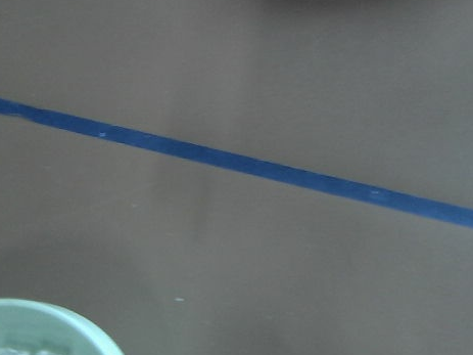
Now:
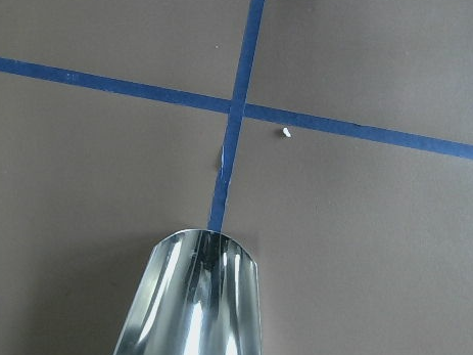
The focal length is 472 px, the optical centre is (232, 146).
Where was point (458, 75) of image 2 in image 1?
out of view
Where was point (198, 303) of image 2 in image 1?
out of view
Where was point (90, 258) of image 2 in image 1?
out of view
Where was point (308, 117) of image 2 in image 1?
out of view
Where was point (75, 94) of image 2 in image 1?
[387, 219]
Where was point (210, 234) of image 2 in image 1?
out of view
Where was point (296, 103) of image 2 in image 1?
out of view
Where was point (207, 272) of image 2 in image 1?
out of view
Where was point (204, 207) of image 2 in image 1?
out of view
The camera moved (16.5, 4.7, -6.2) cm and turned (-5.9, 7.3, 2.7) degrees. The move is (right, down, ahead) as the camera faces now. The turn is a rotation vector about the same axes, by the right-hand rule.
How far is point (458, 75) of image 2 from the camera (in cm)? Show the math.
Same point in image 1: out of view, so can't triangulate
Depth by eye: about 34.6 cm
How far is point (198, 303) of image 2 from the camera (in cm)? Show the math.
Same point in image 1: out of view, so can't triangulate
Depth by eye: about 31.5 cm
